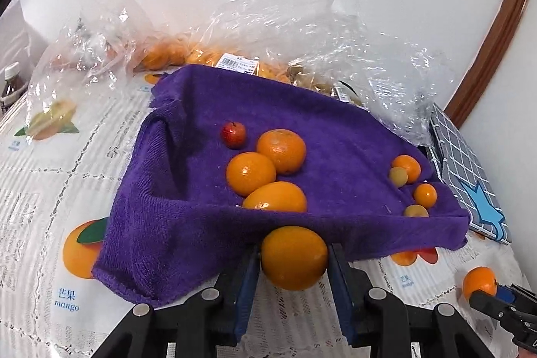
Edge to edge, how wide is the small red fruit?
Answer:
2.2 centimetres
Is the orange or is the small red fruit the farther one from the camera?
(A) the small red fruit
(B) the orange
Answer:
A
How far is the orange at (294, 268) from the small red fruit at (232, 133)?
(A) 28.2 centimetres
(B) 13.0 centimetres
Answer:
B
